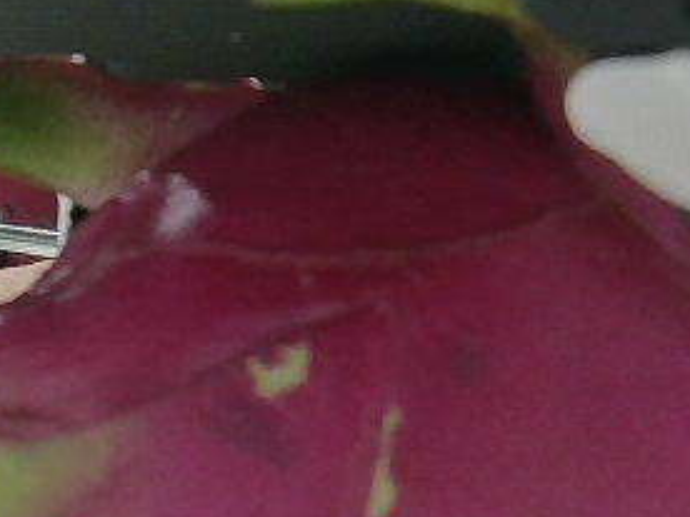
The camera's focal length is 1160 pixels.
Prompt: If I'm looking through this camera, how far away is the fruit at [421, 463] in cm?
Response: approx. 10.6 centimeters

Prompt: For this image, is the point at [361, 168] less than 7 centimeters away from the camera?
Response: no

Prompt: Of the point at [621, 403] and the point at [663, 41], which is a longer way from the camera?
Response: the point at [621, 403]

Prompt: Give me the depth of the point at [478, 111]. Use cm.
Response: approx. 11.1 centimeters

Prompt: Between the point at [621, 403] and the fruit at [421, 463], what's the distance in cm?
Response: approx. 1.9 centimeters

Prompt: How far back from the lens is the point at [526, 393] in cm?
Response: approx. 10.8 centimeters

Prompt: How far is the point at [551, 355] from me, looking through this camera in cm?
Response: approx. 10.9 centimeters

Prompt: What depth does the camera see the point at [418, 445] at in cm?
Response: approx. 10.5 centimeters

